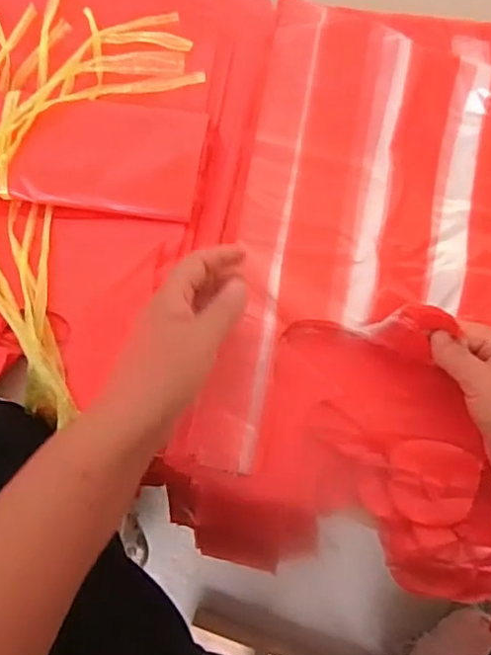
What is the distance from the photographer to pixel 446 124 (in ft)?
1.78

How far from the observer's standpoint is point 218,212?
1.796 ft

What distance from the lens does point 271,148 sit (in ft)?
1.78

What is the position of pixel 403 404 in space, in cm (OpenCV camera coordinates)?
(12.3, 6.0, 47.6)

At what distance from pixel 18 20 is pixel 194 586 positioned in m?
0.75

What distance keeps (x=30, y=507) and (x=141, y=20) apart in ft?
1.56

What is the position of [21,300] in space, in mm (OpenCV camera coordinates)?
(-191, -23, 493)

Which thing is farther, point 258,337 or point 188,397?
point 258,337

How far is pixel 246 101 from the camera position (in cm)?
57.9

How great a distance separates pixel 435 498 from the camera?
0.46m

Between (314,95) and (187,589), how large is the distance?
0.68 metres

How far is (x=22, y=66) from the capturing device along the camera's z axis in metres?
0.57

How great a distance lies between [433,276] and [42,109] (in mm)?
384

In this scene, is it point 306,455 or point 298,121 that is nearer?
point 306,455

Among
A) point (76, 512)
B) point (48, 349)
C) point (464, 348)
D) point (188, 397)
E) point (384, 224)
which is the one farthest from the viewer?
point (384, 224)

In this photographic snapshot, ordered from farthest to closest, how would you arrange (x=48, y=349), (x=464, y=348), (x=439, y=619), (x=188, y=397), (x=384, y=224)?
(x=439, y=619) > (x=384, y=224) > (x=48, y=349) > (x=464, y=348) > (x=188, y=397)

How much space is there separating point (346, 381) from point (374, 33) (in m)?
0.32

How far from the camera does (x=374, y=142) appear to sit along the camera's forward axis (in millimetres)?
547

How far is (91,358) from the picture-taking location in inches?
19.41

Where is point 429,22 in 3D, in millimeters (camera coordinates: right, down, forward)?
(169, -284, 555)

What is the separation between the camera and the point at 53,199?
1.715 ft

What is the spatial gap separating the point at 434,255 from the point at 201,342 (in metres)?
0.25

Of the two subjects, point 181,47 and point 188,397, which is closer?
point 188,397
